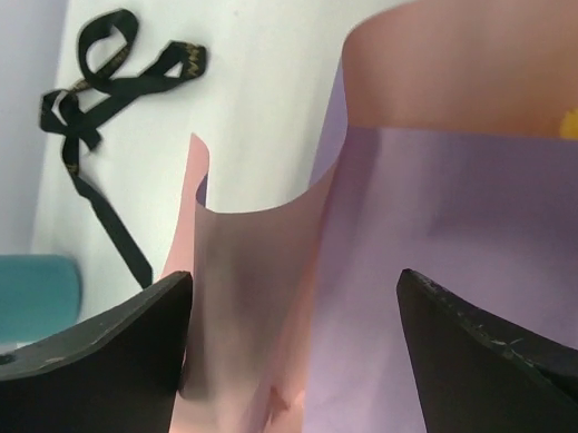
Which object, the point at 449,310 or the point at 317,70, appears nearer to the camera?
the point at 449,310

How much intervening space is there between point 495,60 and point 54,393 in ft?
0.801

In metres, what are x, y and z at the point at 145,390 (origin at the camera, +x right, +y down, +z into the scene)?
(-0.035, 0.042, 0.103)

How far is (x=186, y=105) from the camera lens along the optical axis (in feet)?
1.323

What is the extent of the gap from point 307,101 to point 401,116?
0.081 metres

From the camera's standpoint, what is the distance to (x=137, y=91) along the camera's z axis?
17.63 inches

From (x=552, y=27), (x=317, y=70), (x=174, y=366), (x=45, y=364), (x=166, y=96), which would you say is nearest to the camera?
(x=45, y=364)

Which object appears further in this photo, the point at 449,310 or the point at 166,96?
the point at 166,96

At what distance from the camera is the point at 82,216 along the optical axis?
19.88 inches

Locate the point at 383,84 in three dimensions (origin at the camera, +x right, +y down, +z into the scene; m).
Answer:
(0.057, -0.080, 0.264)

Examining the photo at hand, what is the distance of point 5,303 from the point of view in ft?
1.407

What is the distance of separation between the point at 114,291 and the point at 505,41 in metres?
0.404

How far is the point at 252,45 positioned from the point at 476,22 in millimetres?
180

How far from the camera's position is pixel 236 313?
0.446 ft

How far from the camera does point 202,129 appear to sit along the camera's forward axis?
1.264 ft

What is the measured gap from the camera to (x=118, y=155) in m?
0.471

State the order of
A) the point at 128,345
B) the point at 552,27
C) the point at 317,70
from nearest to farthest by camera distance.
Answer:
the point at 128,345
the point at 552,27
the point at 317,70

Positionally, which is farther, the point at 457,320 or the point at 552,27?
the point at 552,27

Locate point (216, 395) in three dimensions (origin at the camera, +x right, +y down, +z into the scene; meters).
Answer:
(-0.023, 0.057, 0.137)

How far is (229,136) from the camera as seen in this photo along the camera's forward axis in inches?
14.23

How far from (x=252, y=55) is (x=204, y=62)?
54mm

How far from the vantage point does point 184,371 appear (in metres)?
0.136

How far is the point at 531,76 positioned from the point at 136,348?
222mm
